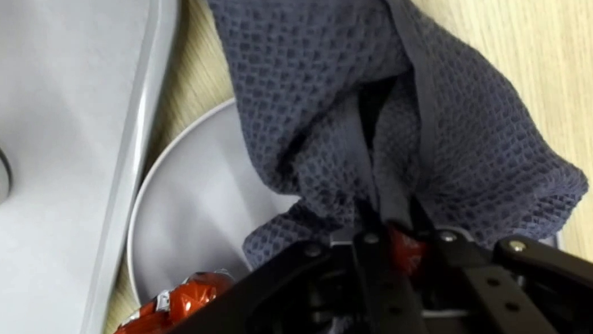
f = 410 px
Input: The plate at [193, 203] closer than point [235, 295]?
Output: No
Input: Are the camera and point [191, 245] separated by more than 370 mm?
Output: No
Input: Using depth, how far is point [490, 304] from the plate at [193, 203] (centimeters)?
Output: 20.3 cm
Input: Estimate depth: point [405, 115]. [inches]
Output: 6.1 in
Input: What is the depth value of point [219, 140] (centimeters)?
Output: 23.8 cm
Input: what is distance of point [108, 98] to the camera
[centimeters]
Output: 24.0 cm
